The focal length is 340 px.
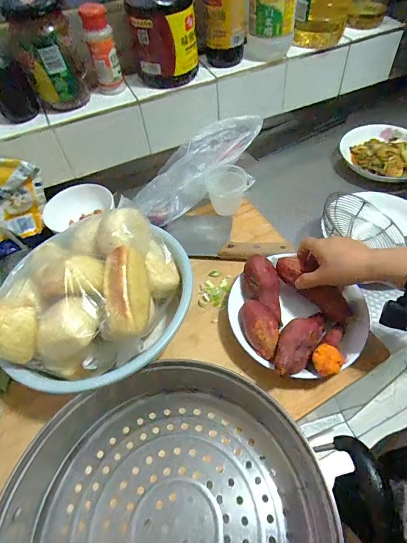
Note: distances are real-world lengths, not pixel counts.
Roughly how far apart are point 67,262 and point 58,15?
1.235ft

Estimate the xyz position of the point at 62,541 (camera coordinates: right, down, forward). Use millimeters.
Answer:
(-150, 288, 380)

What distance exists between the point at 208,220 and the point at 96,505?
18.09 inches

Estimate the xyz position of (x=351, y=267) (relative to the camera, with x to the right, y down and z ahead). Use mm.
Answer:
(183, -6, 412)

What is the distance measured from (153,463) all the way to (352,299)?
1.104ft

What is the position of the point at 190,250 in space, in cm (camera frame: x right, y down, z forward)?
(-2.8, -4.4, 70.6)

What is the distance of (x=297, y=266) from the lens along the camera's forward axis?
1.594 feet

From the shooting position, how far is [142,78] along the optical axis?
58.9cm

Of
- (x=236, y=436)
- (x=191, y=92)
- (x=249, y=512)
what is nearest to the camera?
(x=249, y=512)

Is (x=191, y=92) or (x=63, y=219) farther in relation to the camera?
(x=63, y=219)

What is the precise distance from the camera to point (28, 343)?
38.0cm

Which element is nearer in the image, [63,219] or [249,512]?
[249,512]

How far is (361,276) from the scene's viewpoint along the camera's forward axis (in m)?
0.410

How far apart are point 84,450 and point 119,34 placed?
2.016 feet

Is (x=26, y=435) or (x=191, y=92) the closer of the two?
(x=26, y=435)

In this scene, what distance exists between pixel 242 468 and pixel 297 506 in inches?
2.71

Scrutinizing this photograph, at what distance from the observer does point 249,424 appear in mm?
429

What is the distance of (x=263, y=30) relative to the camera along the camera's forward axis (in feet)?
1.924

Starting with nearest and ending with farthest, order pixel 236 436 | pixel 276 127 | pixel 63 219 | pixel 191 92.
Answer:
pixel 236 436, pixel 191 92, pixel 63 219, pixel 276 127

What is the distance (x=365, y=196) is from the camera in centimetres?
60.8

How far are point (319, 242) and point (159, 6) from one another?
428 mm

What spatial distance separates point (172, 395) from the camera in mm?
458

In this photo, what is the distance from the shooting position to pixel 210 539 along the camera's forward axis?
373 millimetres
